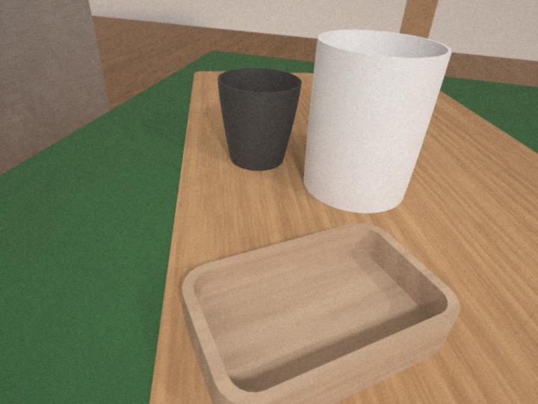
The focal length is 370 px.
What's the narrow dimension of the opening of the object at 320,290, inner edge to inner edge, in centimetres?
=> 7 centimetres
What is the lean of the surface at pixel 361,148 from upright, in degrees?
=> 1 degree
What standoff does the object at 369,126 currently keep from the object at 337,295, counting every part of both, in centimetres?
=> 4 centimetres
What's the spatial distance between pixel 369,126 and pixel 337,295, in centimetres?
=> 11 centimetres
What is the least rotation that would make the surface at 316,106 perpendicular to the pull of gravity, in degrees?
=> 90 degrees
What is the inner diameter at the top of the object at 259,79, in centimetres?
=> 6 centimetres
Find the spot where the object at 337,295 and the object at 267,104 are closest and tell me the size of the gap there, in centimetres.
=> 11 centimetres
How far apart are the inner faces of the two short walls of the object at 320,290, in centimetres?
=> 11 centimetres
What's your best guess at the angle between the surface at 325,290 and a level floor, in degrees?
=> 0 degrees
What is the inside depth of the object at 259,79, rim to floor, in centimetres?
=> 6 centimetres
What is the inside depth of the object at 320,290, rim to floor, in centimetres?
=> 2 centimetres
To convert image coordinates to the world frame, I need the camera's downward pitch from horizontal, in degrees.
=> 34 degrees
